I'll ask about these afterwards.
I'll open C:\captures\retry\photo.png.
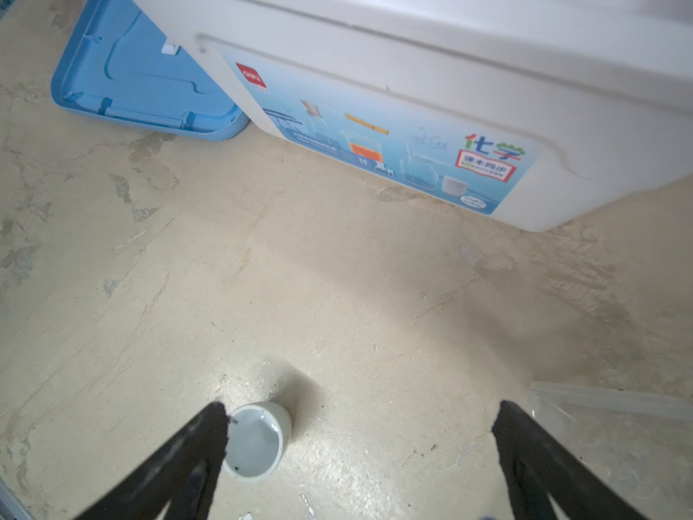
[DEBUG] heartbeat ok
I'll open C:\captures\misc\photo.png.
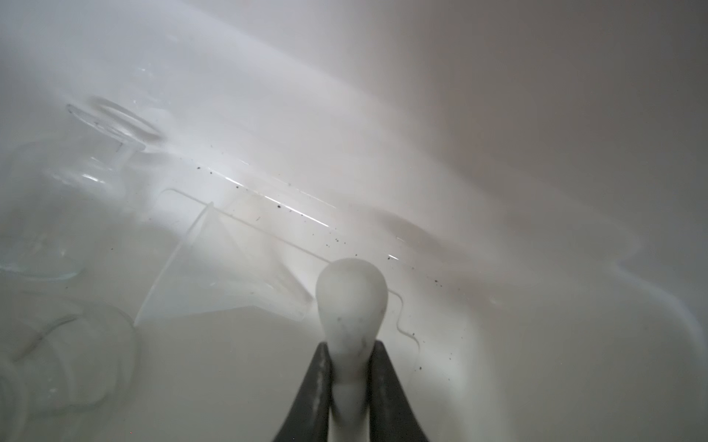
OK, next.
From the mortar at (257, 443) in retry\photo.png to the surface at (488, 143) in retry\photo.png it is 240 millimeters.
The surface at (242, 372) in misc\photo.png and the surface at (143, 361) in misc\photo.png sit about 58 millimeters from each other.
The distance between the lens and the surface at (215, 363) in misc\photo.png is 152 millimeters.
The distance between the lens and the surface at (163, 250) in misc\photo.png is 158 millimeters.
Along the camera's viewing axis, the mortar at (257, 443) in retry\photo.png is 223 millimeters out.
